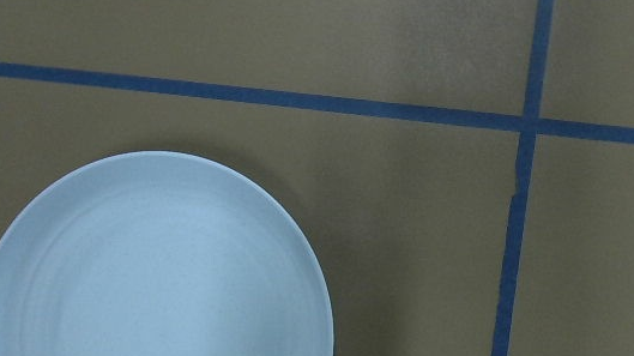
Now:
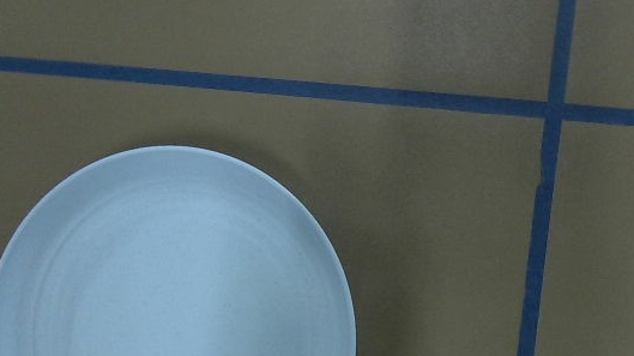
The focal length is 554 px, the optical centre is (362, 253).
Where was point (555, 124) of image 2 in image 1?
[529, 137]
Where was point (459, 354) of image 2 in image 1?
out of view
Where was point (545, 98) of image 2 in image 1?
[521, 113]
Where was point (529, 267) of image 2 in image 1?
[503, 275]
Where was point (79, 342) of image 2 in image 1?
[66, 340]
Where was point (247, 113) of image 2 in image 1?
[235, 121]
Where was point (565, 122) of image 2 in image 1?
[538, 136]
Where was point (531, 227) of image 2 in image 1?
[506, 236]
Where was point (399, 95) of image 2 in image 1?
[382, 107]
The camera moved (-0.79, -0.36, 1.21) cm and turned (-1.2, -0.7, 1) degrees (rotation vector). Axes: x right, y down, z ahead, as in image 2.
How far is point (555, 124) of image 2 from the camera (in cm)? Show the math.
Same point in image 1: (529, 137)
Lens distortion: small
With the camera's turn undone = (529, 137) rotated by (1.2, 0.7, -1) degrees = (535, 121)
Parallax in x = 535 − 555 = -20 px
Pixels from centre = 535 − 362 = 173 px
Depth = (focal length × move right − pixels from centre × move ahead) / parallax = (554 × (-0.79) − 173 × 1.21) / (-20) = (-437.66 − 209.33) / (-20) = -646.99 / (-20) = 32.3 cm
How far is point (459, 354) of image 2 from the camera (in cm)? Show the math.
Same point in image 1: out of view, so can't triangulate
Depth ≈ 33.4 cm
